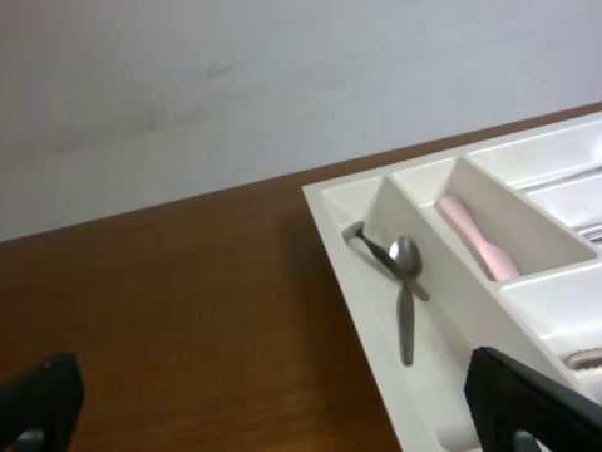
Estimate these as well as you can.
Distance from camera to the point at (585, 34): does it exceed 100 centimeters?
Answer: No
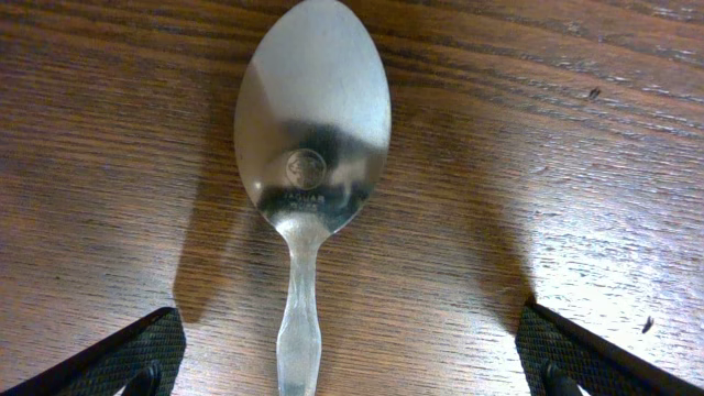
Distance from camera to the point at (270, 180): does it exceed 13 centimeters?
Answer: No
